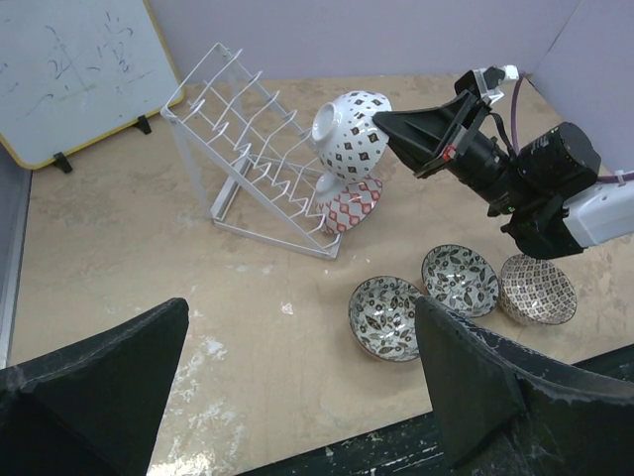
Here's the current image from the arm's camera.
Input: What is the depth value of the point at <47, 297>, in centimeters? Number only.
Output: 50.2
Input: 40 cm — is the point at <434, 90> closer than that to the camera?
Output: No
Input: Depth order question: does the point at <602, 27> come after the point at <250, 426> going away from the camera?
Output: Yes
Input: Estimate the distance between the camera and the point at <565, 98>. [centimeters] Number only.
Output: 96.9
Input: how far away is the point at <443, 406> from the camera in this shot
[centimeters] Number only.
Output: 11.5
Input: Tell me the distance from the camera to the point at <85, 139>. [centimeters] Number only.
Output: 62.2
